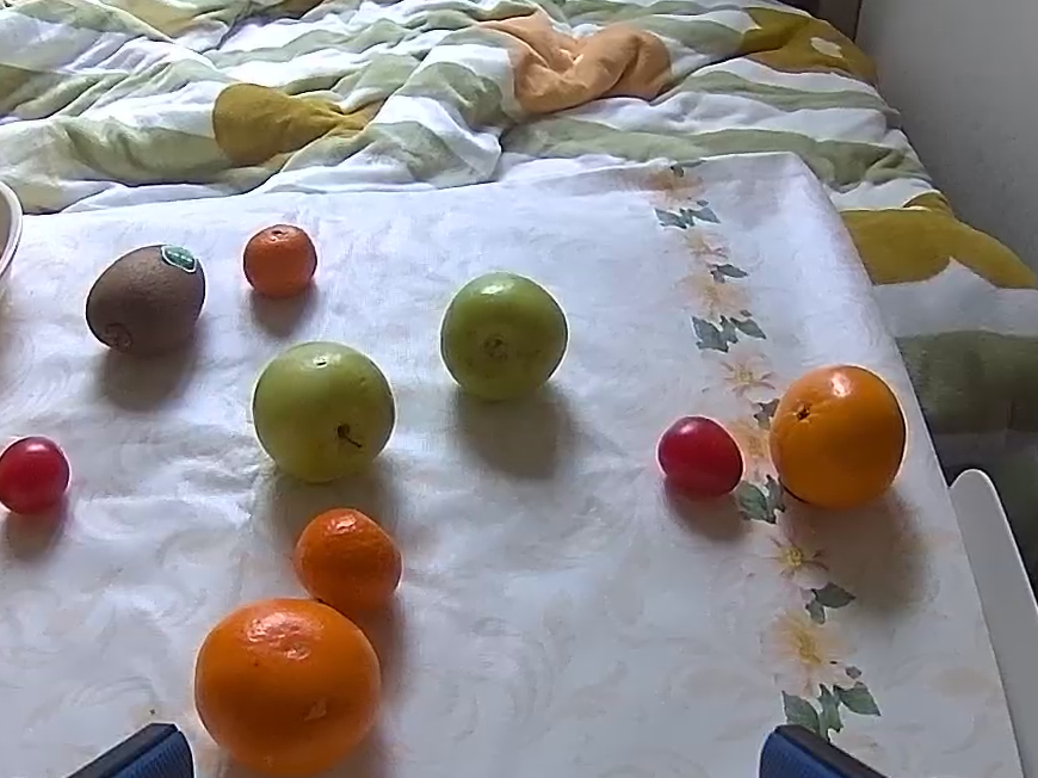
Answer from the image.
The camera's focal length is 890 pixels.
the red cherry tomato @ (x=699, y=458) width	3.3 cm
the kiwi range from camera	35.9 cm
